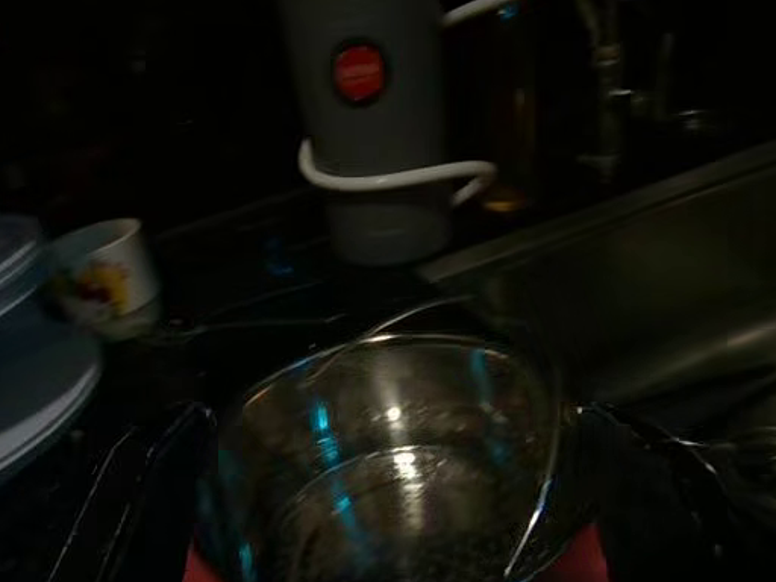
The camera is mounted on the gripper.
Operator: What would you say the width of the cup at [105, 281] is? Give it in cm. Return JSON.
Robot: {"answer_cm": 7.7}
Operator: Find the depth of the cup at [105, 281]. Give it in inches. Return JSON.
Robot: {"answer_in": 19.3}
